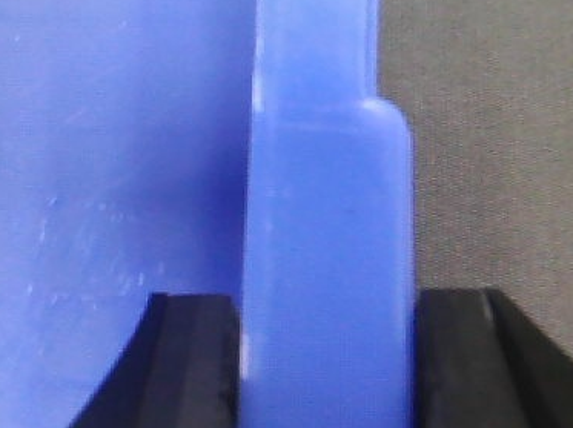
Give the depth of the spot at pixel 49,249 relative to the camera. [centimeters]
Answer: 27.8 centimeters.
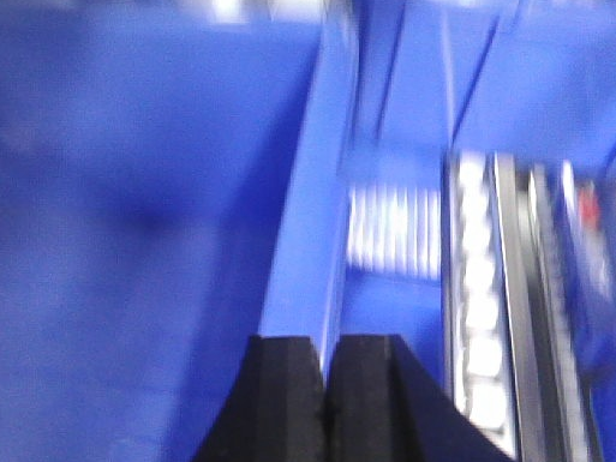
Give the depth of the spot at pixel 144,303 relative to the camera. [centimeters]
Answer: 38.5 centimeters.
